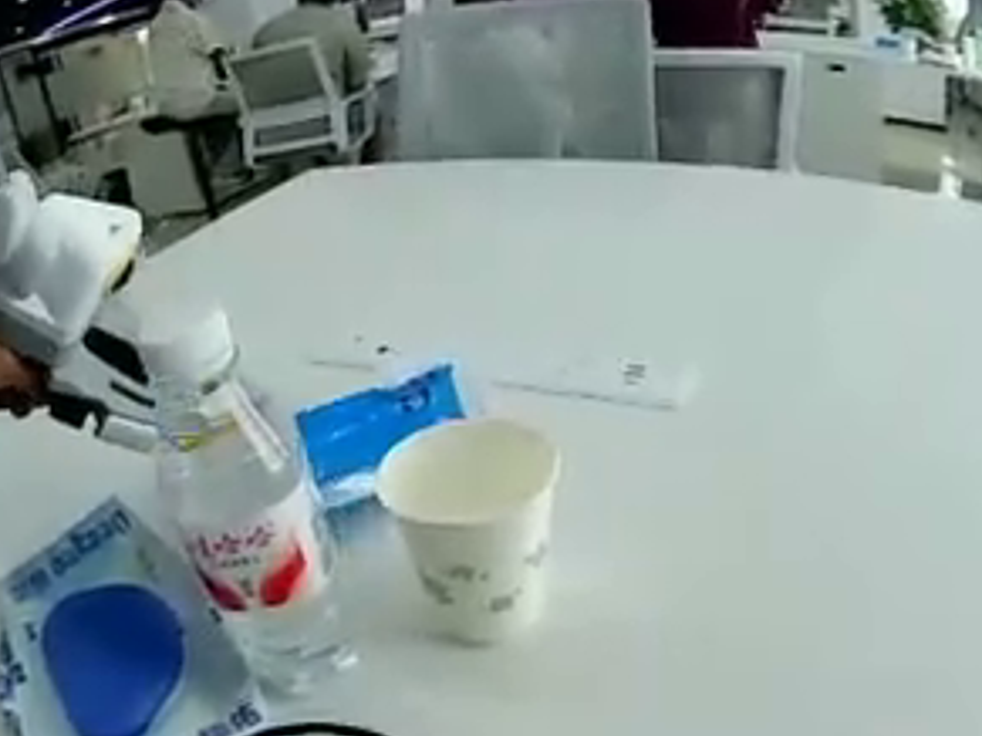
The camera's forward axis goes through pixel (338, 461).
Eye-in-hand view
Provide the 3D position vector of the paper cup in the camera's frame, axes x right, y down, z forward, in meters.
[0.029, 0.009, 0.299]
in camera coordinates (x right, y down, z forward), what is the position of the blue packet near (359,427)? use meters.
[-0.021, -0.023, 0.423]
